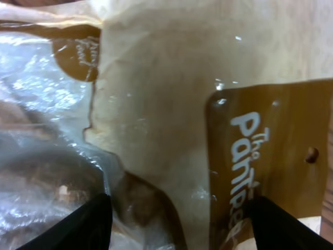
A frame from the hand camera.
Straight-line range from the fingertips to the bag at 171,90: 1.9 in.
